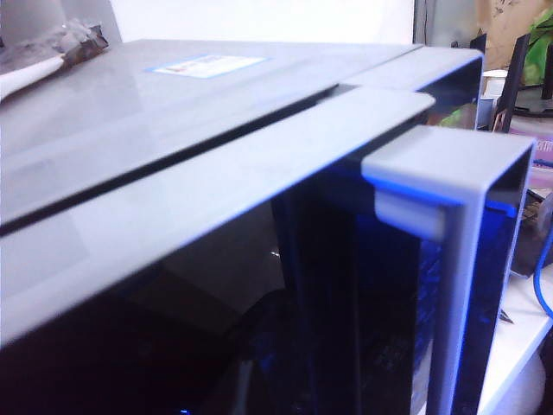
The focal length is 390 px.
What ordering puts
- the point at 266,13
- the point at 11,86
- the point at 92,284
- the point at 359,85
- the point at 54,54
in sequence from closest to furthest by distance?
the point at 92,284
the point at 359,85
the point at 11,86
the point at 54,54
the point at 266,13

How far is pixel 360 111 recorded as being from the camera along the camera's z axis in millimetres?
120

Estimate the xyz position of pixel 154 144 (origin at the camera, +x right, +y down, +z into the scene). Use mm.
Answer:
(-38, -19, 115)

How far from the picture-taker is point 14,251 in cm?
7.5

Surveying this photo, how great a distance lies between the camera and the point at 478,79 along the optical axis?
0.159 metres

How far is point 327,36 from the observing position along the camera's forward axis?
0.635 meters

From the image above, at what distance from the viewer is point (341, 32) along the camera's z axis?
2.133ft

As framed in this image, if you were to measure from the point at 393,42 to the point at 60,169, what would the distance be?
0.750 m

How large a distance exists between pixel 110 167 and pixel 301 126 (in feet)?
0.175

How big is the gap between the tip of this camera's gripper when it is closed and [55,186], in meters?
0.064

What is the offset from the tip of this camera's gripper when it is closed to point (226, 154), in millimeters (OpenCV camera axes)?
(-6, -52, 8)

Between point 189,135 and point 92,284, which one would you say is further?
point 189,135

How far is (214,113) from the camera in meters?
0.135

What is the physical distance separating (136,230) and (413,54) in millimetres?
150

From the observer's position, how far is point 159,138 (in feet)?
0.393

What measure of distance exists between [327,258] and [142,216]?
5.8 centimetres

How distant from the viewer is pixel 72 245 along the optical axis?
75 mm

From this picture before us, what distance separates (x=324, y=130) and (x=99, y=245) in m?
0.065

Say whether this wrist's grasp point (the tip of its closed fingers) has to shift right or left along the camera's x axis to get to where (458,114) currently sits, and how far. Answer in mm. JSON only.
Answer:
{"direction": "right", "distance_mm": 79}

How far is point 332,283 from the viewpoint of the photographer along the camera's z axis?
0.123 meters

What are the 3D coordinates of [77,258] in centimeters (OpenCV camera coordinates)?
(-3.8, 0.9, 7.2)

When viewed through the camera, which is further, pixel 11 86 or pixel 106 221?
pixel 11 86

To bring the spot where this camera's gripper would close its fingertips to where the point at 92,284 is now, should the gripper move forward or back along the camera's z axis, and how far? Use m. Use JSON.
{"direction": "back", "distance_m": 0.032}

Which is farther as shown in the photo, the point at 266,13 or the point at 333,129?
the point at 266,13

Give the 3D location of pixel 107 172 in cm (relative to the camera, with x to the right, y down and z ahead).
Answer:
(-4.5, -0.9, 10.0)

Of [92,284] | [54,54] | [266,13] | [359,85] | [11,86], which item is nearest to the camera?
[92,284]

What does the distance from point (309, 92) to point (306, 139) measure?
0.045 m
